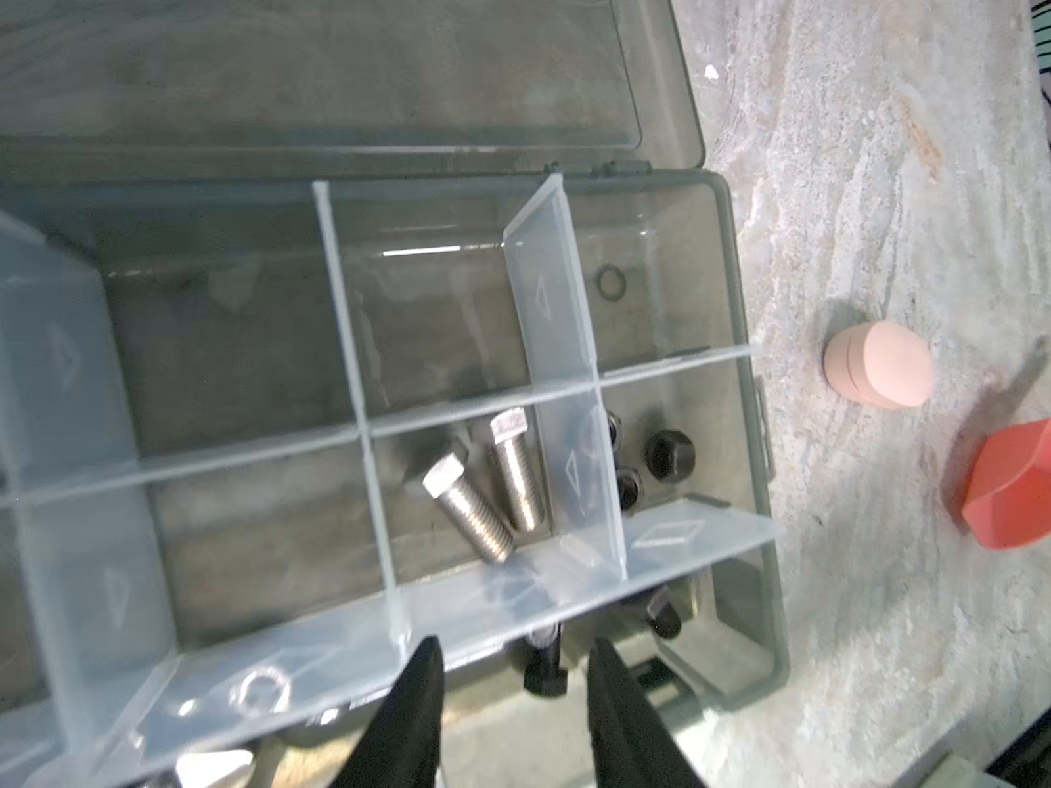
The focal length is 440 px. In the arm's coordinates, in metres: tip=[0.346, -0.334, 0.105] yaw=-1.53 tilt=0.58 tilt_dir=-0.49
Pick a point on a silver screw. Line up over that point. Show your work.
Silver screw: pixel (452, 490)
Spot straight below the gripper: (439, 543)
Offset right in the image ≈ 0.001 m
Offset up in the image ≈ 0.023 m
Image right, in the arm's axes = (cos(yaw), sin(yaw)) = (cos(-1.53), sin(-1.53)) = (0.041, -0.999)
Image up, in the arm's axes = (-sin(yaw), cos(yaw)) = (0.999, 0.041)
Move = offset right × image right + offset up × image up = 0.001 × (0.041, -0.999) + 0.023 × (0.999, 0.041) = (0.023, 0.000) m
Goal = tip + move = (0.346, -0.334) + (0.023, 0.000) = (0.369, -0.334) m
Length of the move = √(0.023² + 0.000²) = 0.023 m
Lined up before the move (within 0.02 m)? 0.023 ≥ 0.02, so no
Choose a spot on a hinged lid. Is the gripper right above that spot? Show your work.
Hinged lid: pixel (71, 91)
Spot straight below the gripper: (439, 543)
Offset right in the image ≈ -0.120 m
Offset up in the image ≈ 0.149 m
Image right, in the arm's axes = (cos(yaw), sin(yaw)) = (cos(-1.53), sin(-1.53)) = (0.041, -0.999)
Image up, in the arm's axes = (-sin(yaw), cos(yaw)) = (0.999, 0.041)
Move = offset right × image right + offset up × image up = -0.120 × (0.041, -0.999) + 0.149 × (0.999, 0.041) = (0.144, 0.126) m
Goal = tip + move = (0.346, -0.334) + (0.144, 0.126) = (0.490, -0.208) m
Length of the move = √(0.144² + 0.126²) = 0.191 m
Lined up (within 0.02 m)? 0.191 ≥ 0.02, so no
